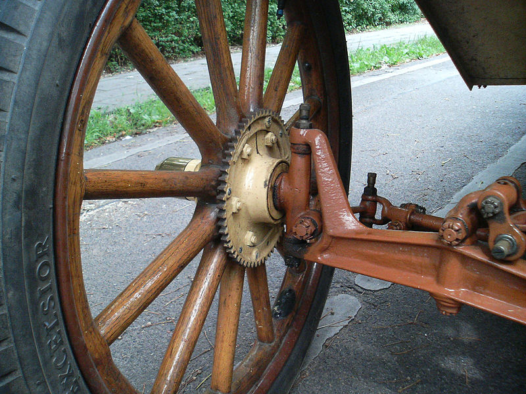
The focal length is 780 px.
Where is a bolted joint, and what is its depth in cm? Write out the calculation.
Position in the image: (307, 226)
Edges: (294, 237), (319, 215)
Apparent span = sqrt((319 - 294)^2 + (237 - 215)^2) = 33 px
Real span ≈ 4.7 cm
Depth = focal length * real span / apparent span = 780 * 4.7 / 33 = 111.1 cm
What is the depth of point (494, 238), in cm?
94.0
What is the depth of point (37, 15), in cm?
82.4
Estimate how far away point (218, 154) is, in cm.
109.6
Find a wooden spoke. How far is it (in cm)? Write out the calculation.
Position in the image: (172, 91)
Edges: (126, 29), (219, 159)
Apparent span = sqrt((219 - 126)^2 + (159 - 29)^2) = 160 px
Real span ≈ 21.5 cm
Depth = focal length * real span / apparent span = 780 * 21.5 / 160 = 104.8 cm
